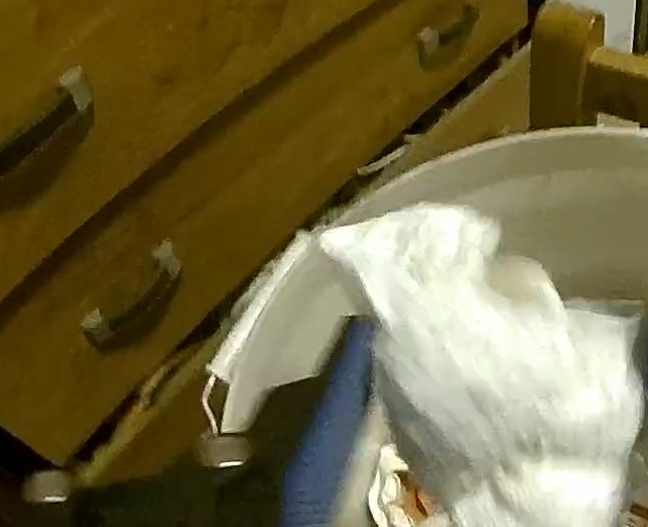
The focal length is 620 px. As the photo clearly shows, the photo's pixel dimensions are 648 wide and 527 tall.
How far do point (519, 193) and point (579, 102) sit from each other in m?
0.089

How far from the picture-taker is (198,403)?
1.948ft

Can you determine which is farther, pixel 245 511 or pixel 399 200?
pixel 399 200

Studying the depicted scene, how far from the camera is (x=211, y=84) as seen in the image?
45.4cm

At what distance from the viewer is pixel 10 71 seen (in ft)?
1.114

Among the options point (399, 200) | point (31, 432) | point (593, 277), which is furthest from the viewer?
point (31, 432)

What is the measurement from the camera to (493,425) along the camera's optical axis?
4.53 inches

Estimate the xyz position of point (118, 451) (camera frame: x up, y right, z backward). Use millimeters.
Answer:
(-175, -200, -544)

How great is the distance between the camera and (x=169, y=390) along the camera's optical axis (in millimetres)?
571

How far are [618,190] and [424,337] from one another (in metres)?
0.152

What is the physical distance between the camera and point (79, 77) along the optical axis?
36.9cm

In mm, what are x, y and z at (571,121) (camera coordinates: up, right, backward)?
(73, 128, -298)

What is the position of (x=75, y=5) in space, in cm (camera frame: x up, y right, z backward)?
(15.1, -16.8, -34.9)

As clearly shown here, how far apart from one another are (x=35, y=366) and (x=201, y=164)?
215mm

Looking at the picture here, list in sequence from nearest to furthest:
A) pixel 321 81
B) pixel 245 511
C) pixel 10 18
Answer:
1. pixel 245 511
2. pixel 10 18
3. pixel 321 81

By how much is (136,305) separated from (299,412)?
16.85 inches

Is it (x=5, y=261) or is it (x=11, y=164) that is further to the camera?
(x=5, y=261)

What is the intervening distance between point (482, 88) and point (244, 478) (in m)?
0.697

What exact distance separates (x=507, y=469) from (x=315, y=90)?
1.568 ft

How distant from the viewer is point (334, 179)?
0.628 metres

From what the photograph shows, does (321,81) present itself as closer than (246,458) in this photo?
No

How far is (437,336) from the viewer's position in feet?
0.395

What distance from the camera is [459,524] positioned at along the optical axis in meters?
0.124
